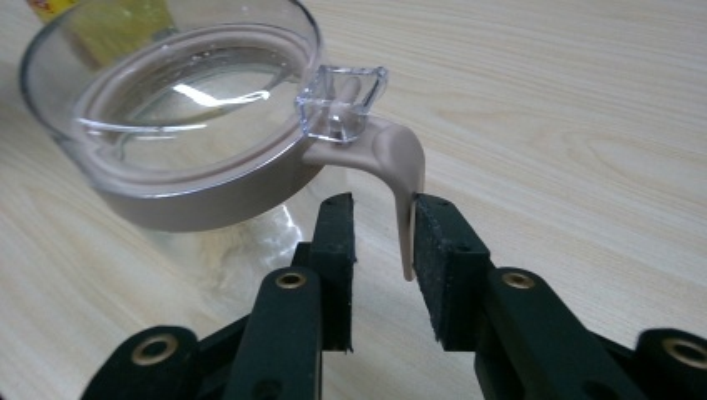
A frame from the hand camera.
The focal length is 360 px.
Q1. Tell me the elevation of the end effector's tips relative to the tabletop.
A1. The drop is 6.2 cm.

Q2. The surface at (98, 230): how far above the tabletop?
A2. Its height is 0.0 cm.

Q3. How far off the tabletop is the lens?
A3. It's 15.8 cm up.

